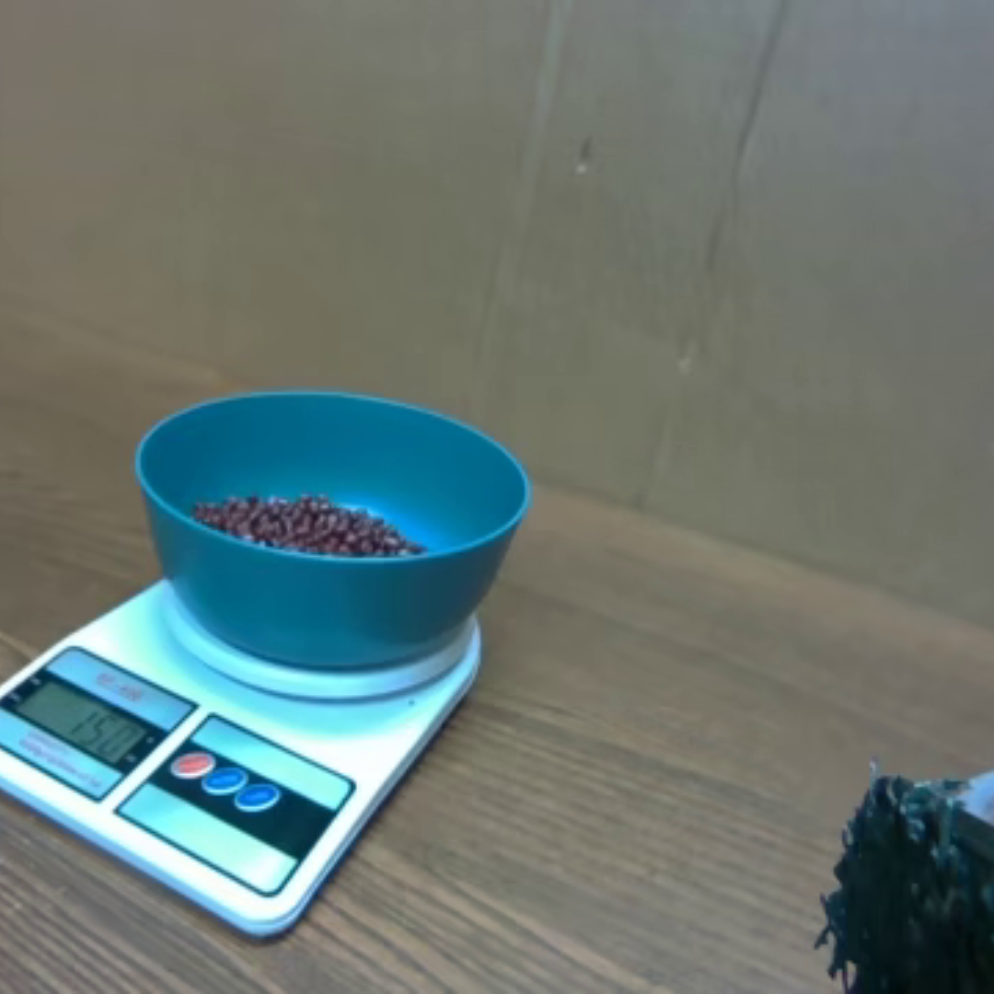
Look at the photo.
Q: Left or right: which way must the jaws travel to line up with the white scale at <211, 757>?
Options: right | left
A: left
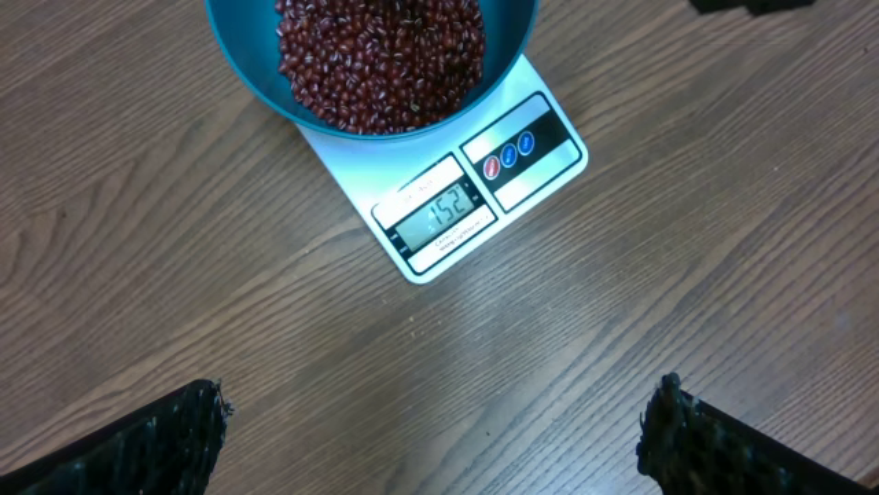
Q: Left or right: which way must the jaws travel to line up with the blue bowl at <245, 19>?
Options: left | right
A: left
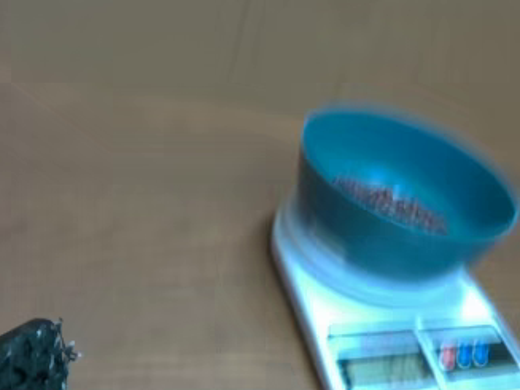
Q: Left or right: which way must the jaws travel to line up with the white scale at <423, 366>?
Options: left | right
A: right
